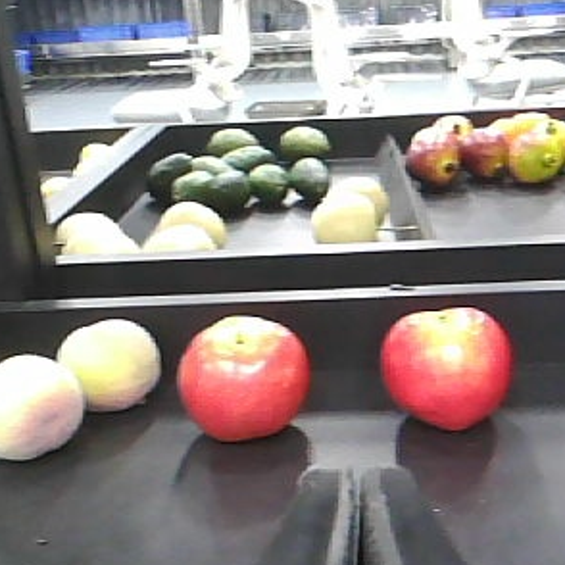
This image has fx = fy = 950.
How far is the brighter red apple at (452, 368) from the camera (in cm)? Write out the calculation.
True size ≈ 9.8 cm
Opposite edges: (381, 368), (512, 368)
Apparent size = 512 - 381 = 131 px
Depth = focal length · true size / apparent size = 950 · 9.8 / 131 = 71.1 cm
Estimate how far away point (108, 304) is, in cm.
83.0
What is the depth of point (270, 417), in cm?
70.5
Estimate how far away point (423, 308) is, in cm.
80.6
